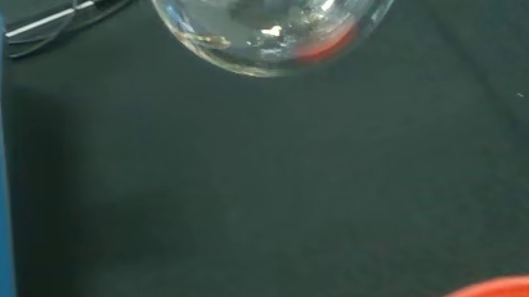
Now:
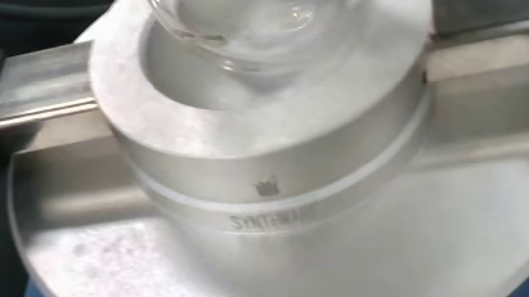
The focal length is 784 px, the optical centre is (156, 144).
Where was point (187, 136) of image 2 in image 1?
out of view
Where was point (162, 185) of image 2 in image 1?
out of view
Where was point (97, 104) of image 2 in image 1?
out of view
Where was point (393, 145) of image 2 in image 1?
out of view
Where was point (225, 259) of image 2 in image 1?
out of view
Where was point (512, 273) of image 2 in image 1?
out of view
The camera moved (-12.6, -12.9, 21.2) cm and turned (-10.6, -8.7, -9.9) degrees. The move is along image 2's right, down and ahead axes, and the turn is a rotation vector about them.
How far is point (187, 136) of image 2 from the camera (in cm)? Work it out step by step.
Same point in image 1: out of view, so can't triangulate
Estimated depth ≈ 16.4 cm
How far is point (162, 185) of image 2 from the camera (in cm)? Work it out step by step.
Same point in image 1: out of view, so can't triangulate
Estimated depth ≈ 17.9 cm
